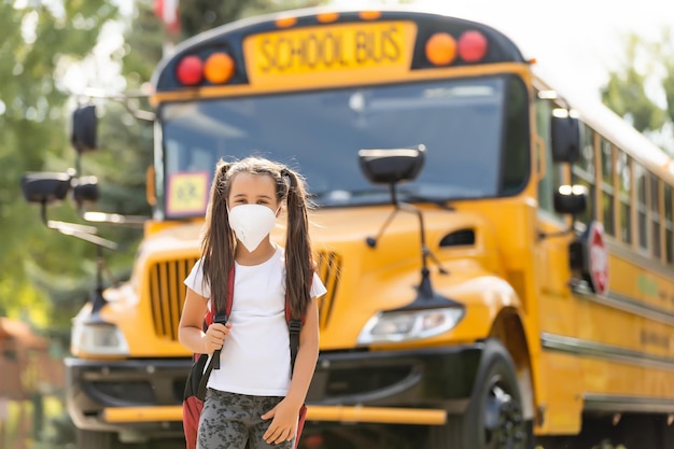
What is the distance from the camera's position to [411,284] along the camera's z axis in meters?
8.29

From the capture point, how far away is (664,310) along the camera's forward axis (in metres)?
13.9

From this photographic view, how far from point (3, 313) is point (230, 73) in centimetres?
3148

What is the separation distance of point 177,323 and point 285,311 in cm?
369

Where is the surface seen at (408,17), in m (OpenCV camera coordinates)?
(0.32, -0.93, 9.54)

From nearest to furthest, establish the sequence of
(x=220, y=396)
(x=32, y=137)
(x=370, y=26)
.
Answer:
1. (x=220, y=396)
2. (x=370, y=26)
3. (x=32, y=137)

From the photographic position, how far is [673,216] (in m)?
14.7

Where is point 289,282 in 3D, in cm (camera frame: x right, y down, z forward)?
(-11, 14, 503)

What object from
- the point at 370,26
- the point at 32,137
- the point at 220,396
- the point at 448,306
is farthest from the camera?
the point at 32,137

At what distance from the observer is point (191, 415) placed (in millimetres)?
5251

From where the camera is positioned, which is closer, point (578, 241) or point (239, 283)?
point (239, 283)

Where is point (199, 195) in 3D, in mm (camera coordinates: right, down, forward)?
(-642, -136, 9948)

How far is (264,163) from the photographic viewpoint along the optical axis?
5124 millimetres

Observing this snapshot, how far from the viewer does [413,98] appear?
9543mm

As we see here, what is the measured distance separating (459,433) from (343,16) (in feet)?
7.83

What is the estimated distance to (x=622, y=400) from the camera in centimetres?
1173

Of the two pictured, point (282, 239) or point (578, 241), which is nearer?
point (282, 239)

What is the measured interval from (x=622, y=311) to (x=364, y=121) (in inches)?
114

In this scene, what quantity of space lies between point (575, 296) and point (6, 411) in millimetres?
26403

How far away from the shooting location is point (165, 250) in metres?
8.80

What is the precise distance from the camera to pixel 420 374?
807cm

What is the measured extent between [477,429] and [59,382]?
1559 inches

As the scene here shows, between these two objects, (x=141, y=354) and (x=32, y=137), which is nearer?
(x=141, y=354)
